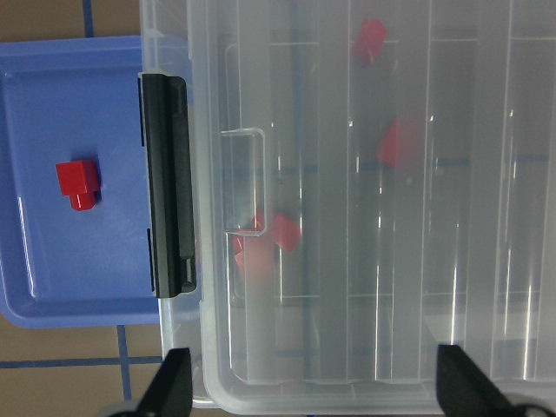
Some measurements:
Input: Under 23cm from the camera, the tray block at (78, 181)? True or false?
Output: false
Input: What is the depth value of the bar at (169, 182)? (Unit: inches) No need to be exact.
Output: Roughly 12in.
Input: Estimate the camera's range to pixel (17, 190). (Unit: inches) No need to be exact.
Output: The camera is 19in from pixel (17, 190).
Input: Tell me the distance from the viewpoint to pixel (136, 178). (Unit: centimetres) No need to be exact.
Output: About 49cm from the camera.
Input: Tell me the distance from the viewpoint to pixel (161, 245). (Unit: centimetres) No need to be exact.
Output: 31cm or so.
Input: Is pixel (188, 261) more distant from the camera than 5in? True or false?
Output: true
